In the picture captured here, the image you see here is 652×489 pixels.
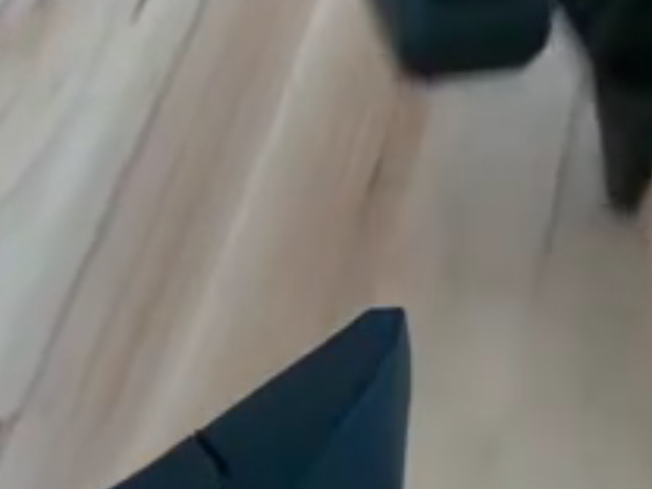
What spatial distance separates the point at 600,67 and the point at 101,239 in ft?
0.47

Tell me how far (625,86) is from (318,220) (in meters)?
0.10

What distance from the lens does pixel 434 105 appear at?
31.5cm

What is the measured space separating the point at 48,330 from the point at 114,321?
1.6cm

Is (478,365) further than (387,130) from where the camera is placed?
No

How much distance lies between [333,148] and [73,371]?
0.10 metres

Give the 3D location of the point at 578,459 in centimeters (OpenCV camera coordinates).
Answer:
(6.9, 5.9, 27.4)

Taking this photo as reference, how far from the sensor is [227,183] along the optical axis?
0.983ft

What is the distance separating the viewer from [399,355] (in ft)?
0.32

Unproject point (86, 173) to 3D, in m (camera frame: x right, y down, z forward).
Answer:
(-0.066, -0.020, 0.298)

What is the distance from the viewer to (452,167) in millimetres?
307

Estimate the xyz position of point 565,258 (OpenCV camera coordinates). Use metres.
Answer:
(0.072, 0.004, 0.297)

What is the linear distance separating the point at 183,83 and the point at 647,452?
172 mm

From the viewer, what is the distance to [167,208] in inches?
11.61

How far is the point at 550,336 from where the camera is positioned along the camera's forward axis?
0.944 feet

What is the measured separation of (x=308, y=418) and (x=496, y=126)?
0.24 m

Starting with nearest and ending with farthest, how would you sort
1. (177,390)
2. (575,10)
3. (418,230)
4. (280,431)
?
(280,431) → (575,10) → (177,390) → (418,230)

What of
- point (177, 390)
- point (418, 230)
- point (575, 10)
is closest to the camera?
point (575, 10)

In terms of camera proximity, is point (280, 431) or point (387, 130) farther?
point (387, 130)

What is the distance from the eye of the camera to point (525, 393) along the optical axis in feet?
0.92

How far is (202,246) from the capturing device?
29.1 cm

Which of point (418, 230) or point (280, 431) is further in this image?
point (418, 230)

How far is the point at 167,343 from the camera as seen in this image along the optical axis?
0.28 meters
